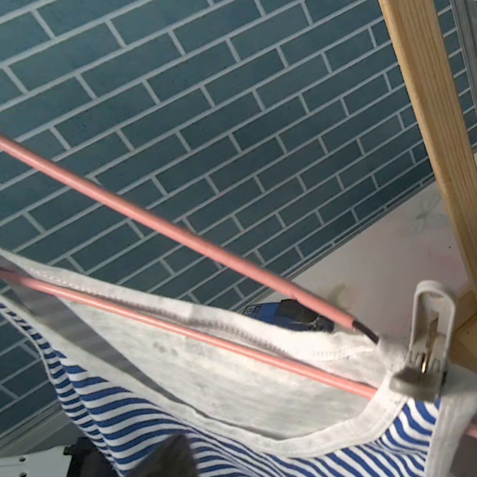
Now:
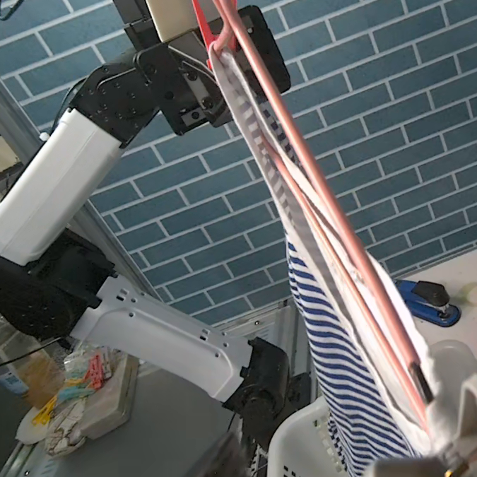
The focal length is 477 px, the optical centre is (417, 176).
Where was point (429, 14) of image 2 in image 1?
[242, 5]
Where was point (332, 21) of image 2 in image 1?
[120, 23]
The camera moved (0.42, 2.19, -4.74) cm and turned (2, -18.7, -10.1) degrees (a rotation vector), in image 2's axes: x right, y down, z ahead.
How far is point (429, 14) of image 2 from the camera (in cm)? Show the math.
Match in image 1: (242, 5)
Lens distortion: small, but non-square pixels can throw off triangulation
Depth ≈ 78.9 cm
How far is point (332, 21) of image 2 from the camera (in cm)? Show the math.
Match in image 1: (120, 23)
Lens distortion: small, but non-square pixels can throw off triangulation
Depth ≈ 76.4 cm
